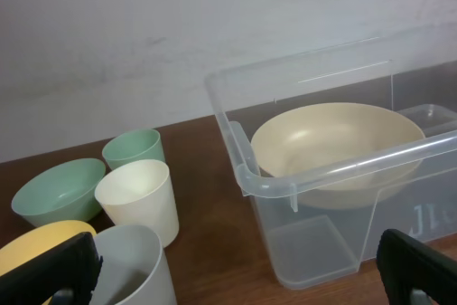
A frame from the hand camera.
fingertip advance needed to reach the green bowl at (54, 199)	28.1 cm
remaining gripper advance to the yellow bowl at (46, 236)	16.7 cm
the green bowl at (54, 199) L/R of the jaws	Left
the yellow bowl at (46, 236) side relative to gripper (left/right)	Left
